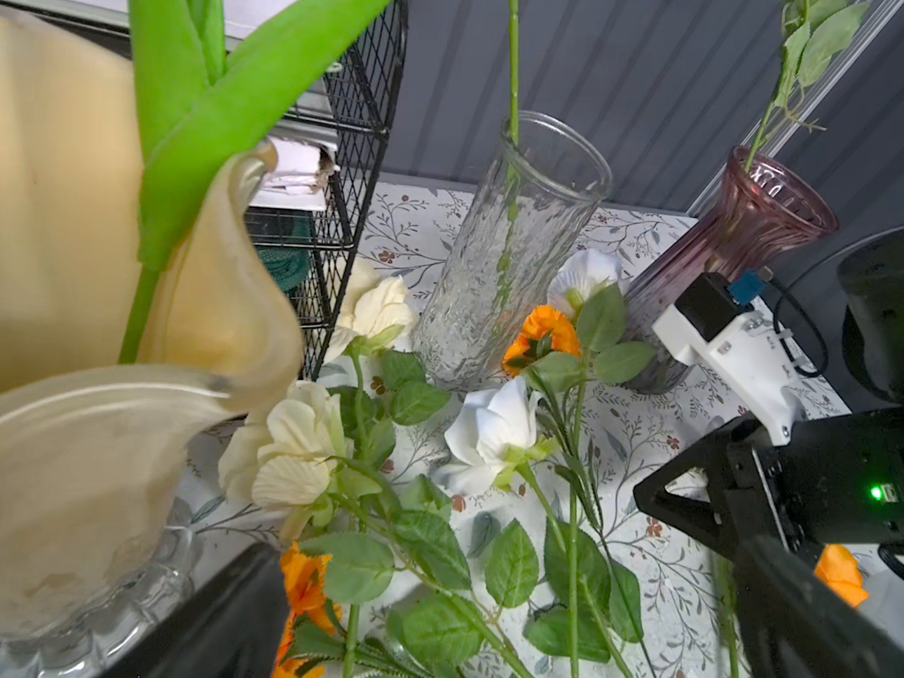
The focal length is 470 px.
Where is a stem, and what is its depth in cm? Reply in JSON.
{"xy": [148, 281], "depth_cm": 14.4}
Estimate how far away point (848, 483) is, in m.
0.218
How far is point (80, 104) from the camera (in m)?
0.124
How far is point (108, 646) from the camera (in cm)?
20.7
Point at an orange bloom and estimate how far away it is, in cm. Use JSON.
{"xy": [545, 322], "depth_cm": 38.4}
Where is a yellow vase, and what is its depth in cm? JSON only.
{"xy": [8, 465], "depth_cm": 7.5}
